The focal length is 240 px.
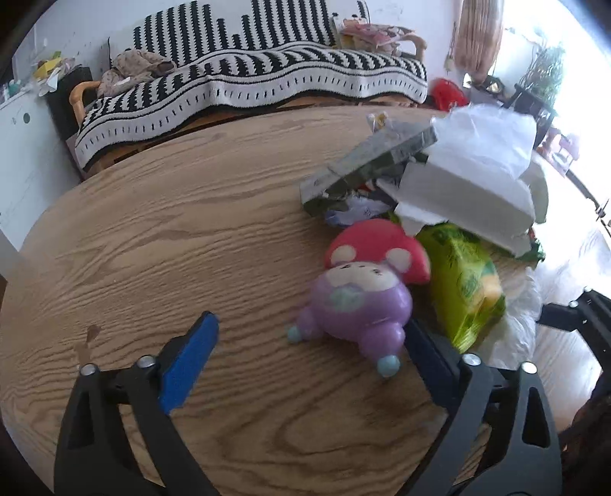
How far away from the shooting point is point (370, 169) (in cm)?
14.0

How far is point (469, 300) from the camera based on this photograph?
9.6 centimetres

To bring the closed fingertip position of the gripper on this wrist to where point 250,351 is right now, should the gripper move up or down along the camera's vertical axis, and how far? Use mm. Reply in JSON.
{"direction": "down", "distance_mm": 24}

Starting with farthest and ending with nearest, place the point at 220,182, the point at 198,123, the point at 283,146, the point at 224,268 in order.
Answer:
the point at 198,123 > the point at 283,146 > the point at 220,182 > the point at 224,268

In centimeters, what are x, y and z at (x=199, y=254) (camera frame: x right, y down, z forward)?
(-8.0, 0.4, 16.2)

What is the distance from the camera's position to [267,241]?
6.67 inches

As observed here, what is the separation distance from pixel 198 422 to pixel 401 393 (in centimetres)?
11.5

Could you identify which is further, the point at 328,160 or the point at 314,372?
the point at 328,160

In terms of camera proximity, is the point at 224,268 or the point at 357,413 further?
the point at 224,268

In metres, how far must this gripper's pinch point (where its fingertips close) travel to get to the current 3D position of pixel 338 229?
0.07

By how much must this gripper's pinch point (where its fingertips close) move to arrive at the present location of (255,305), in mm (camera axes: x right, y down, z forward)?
(-31, 0, 9)

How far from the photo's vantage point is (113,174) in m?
0.24

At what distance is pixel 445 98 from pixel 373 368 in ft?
8.28

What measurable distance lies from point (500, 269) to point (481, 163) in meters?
0.10

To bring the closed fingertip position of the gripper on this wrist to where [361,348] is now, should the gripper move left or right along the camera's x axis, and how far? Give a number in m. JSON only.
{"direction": "right", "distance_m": 0.025}

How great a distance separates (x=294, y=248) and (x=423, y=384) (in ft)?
0.41

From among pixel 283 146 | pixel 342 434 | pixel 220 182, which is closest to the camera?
pixel 342 434

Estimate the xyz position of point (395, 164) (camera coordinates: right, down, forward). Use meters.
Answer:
(0.056, -0.054, 0.135)

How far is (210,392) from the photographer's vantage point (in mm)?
106

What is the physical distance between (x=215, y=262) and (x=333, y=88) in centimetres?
93.2

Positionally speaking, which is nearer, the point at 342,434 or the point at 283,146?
the point at 342,434

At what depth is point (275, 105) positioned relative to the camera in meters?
0.78

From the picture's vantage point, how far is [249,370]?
115mm

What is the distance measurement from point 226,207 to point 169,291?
86 millimetres

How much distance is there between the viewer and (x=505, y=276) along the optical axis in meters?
0.15

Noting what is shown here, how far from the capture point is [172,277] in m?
0.15

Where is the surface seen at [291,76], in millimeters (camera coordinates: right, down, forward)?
(-59, -648, 712)
